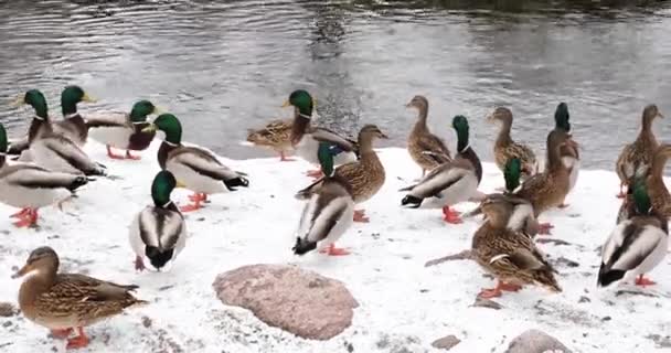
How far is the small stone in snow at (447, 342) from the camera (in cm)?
518.8
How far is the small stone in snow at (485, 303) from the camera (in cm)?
554.7
